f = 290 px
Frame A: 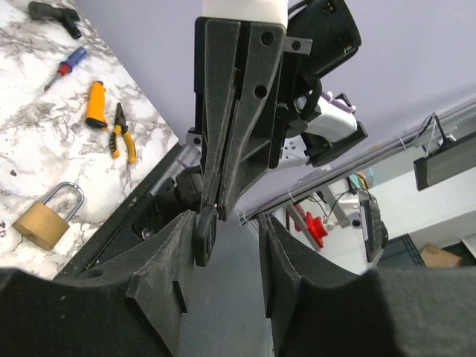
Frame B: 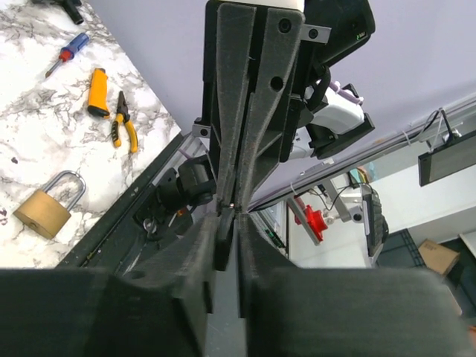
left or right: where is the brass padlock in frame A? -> left
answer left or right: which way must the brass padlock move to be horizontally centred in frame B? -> right
